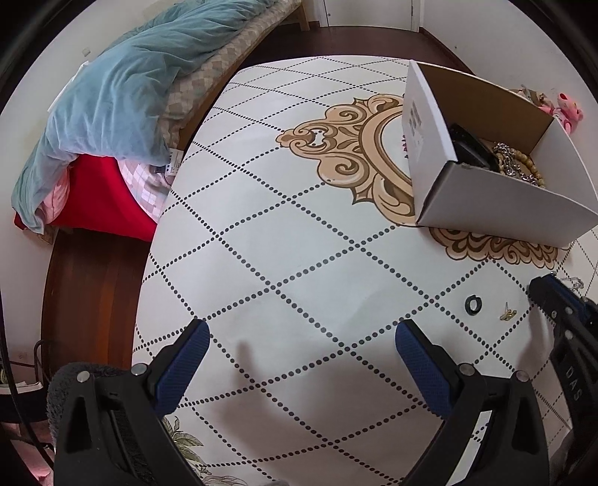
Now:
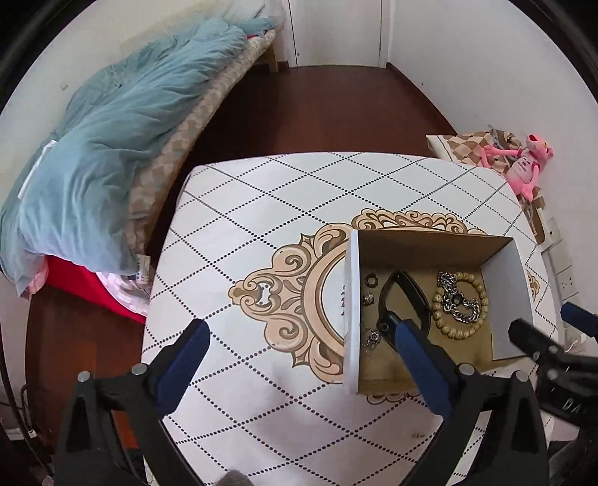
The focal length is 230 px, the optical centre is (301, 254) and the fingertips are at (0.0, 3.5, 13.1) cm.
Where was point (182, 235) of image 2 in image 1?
[225, 108]
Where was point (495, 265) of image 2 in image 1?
[544, 148]
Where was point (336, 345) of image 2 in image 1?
[403, 184]
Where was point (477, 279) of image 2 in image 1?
[530, 161]
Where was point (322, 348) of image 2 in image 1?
[388, 185]
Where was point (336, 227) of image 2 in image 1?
[388, 96]
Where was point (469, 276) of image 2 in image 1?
[522, 154]
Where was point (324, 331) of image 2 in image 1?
[389, 169]
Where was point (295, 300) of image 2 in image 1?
[353, 142]
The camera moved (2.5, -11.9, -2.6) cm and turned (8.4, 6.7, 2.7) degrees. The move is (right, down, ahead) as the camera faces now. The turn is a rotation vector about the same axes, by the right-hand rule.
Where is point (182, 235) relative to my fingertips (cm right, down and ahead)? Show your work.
Match in image 1: (225, 108)
Lens distortion: too large to triangulate
Estimated depth ≈ 27.5 cm
Right of the camera ≈ -15.8 cm
Down from the camera ≈ -2.5 cm
Offset = (right, down, depth) − fingertips = (-15.8, -2.5, 27.5) − (0.0, 3.5, 13.1) = (-15.8, -6.0, 14.4) cm
Would closing now pinch that exact spot? no
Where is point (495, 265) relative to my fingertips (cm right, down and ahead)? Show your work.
Match in image 1: (544, 148)
Lens distortion: too large to triangulate
Estimated depth ≈ 18.4 cm
Right of the camera ≈ 21.3 cm
Down from the camera ≈ 1.3 cm
Offset = (right, down, depth) − fingertips = (21.3, 1.3, 18.4) − (0.0, 3.5, 13.1) = (21.3, -2.2, 5.3) cm
Would closing now pinch that exact spot? no
